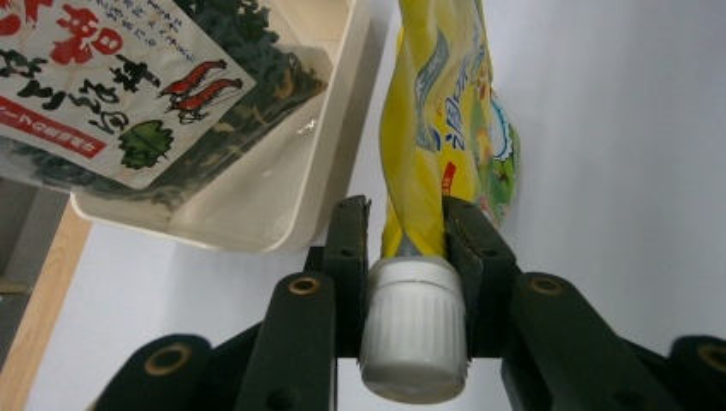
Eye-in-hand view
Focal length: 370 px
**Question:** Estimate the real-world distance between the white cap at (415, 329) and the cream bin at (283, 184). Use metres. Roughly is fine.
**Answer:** 0.24 m

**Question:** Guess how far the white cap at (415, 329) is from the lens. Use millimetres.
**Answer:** 73 mm

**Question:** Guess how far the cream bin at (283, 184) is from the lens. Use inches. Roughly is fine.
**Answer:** 12 in

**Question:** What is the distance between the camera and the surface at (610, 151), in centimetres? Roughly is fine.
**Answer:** 24 cm

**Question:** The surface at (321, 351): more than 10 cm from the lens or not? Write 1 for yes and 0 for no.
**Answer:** 0

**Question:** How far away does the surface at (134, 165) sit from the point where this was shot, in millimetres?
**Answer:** 214 mm

